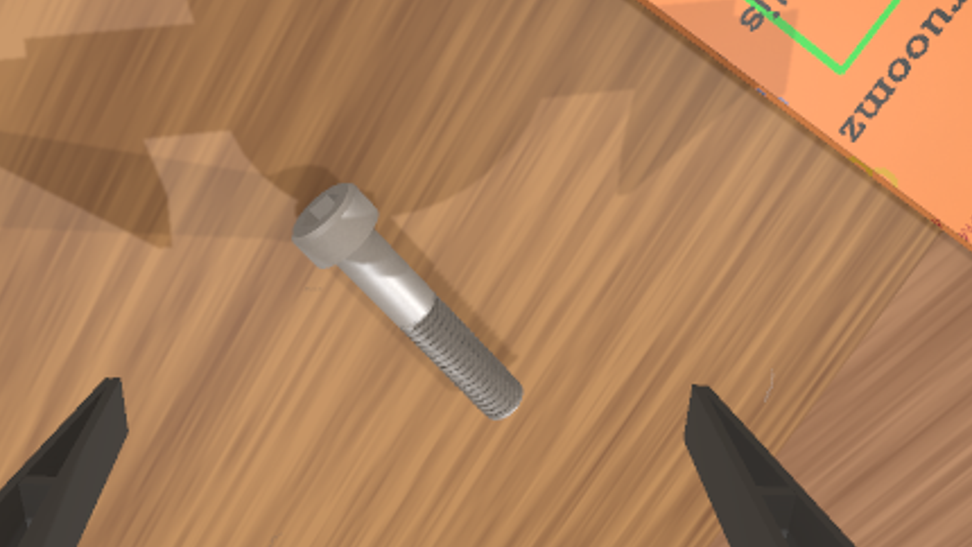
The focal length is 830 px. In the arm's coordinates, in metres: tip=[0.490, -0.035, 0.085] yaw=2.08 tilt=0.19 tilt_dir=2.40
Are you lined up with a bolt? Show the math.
Bolt: pixel (403, 294)
Spot straight below the gripper: (369, 293)
Gap right in the image ≈ 0.008 m
Gap up in the image ≈ 0.000 m
Image right, in the arm's axes = (cos(yaw), sin(yaw)) = (cos(2.08), sin(2.08)) = (-0.487, 0.873)
Image up, in the arm's axes = (-sin(yaw), cos(yaw)) = (-0.873, -0.487)
Move = gap right × image right + gap up × image up = 0.008 × (-0.487, 0.873) + 0.000 × (-0.873, -0.487) = (-0.004, 0.007) m
Goal = tip + move = (0.490, -0.035) + (-0.004, 0.007) = (0.486, -0.028) m
Length of the move = √((-0.004)² + 0.007²) = 0.008 m
Lined up (within 0.02 m)? 0.008 < 0.02, so yes
